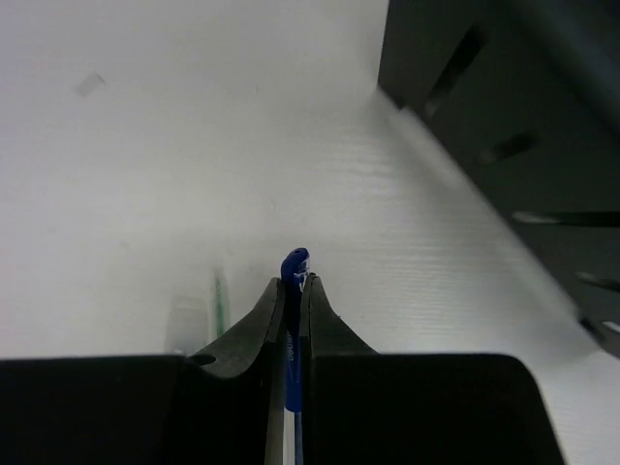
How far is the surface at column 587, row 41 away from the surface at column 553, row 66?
0.3 in
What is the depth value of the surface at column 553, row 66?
3.3 in
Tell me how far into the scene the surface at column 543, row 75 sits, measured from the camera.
3.5 in
